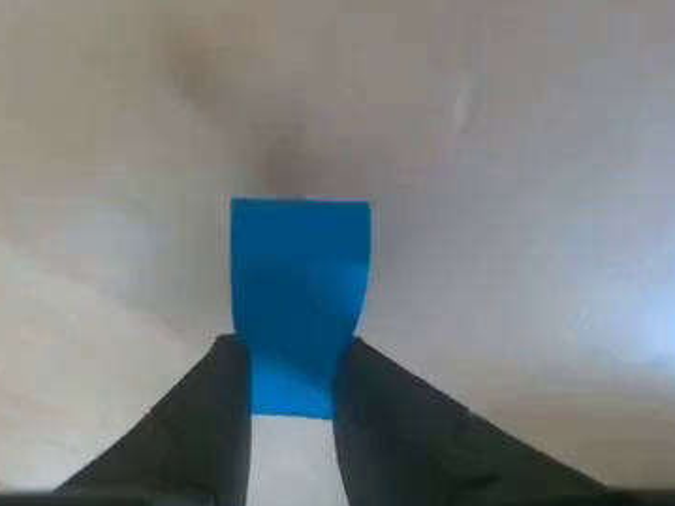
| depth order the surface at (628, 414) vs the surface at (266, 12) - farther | The surface at (628, 414). |
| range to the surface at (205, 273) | 10.8 centimetres. |
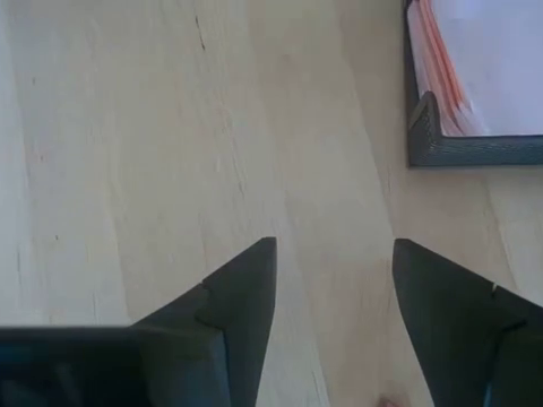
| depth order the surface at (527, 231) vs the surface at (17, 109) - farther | The surface at (17, 109). |
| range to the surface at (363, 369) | 16.9 centimetres. |
